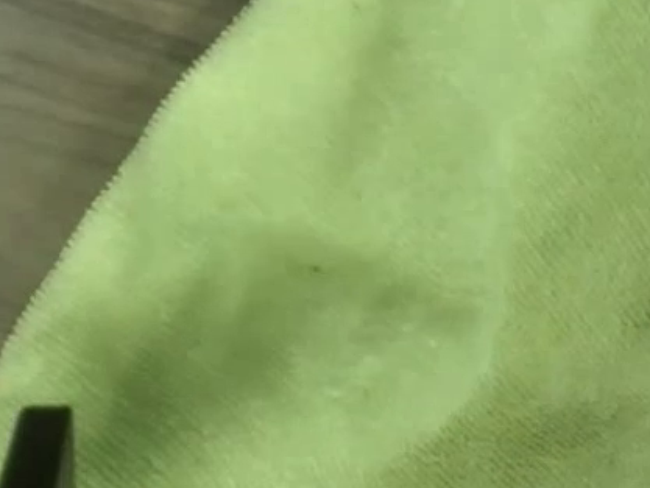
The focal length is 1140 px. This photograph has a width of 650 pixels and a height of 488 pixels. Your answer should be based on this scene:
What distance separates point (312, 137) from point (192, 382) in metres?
0.056

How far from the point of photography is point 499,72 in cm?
25.0

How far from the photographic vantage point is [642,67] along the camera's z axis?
25.9cm

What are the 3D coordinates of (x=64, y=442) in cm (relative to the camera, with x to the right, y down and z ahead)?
(-3.3, 2.5, 14.0)

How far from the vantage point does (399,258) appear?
24.0cm

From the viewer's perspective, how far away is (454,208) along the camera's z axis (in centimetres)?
24.5

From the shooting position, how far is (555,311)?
255 millimetres

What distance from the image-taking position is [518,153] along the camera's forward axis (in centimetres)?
25.1

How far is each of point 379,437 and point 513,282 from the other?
44 millimetres

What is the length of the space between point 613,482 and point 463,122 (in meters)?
0.083

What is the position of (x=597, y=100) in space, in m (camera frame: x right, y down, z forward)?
(0.057, -0.030, 0.256)

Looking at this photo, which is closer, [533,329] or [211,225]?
[211,225]

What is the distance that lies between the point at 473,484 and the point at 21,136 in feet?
0.395

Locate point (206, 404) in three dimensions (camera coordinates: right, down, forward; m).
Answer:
(-0.024, 0.032, 0.227)

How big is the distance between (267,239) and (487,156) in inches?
2.01

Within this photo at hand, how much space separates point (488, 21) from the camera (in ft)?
0.818

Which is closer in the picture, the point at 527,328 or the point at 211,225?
the point at 211,225

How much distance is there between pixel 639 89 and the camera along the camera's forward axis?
259mm

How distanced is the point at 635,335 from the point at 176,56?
0.381 ft

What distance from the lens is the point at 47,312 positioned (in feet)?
0.743
